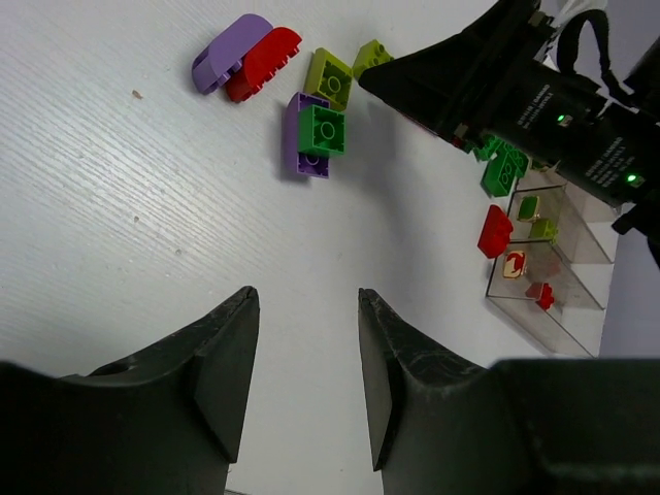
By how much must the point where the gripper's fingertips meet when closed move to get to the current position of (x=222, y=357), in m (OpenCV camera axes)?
(-0.020, 0.010, -0.047)

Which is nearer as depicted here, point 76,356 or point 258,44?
point 76,356

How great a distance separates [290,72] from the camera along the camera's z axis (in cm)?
33.2

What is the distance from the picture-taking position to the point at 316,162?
1.044 ft

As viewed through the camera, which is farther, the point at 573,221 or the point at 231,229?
the point at 573,221

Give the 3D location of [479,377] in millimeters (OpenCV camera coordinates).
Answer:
(16, 13, 40)

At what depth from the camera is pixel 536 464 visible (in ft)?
0.114

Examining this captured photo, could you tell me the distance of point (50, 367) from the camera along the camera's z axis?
0.229 m

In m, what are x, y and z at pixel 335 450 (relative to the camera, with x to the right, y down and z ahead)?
(0.012, 0.176, 0.357)

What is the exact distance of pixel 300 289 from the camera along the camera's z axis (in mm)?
336

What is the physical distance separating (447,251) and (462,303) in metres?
0.069

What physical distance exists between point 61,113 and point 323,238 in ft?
0.673

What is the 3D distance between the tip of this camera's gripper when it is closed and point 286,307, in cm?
18.2

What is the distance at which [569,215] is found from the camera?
0.572 metres

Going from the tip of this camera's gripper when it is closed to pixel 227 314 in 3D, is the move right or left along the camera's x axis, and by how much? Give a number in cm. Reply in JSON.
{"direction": "left", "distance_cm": 2.1}

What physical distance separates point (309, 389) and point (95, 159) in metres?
0.235

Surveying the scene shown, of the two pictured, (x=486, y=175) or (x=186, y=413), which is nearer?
(x=186, y=413)

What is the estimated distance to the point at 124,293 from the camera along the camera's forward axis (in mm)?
254

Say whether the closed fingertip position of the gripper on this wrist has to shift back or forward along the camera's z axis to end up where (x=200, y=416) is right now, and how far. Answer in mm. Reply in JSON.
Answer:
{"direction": "back", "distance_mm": 64}

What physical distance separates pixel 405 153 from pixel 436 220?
0.275 feet

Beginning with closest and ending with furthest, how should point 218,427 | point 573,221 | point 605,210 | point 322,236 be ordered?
point 218,427 → point 322,236 → point 573,221 → point 605,210

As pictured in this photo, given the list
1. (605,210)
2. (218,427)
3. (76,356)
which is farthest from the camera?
(605,210)

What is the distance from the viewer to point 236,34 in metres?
0.269

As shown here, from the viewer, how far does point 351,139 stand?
0.373m

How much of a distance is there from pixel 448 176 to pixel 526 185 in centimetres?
15.6

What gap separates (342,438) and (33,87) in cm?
34.6

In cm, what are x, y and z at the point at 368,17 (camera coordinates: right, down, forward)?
(4.5, -22.7, 38.9)
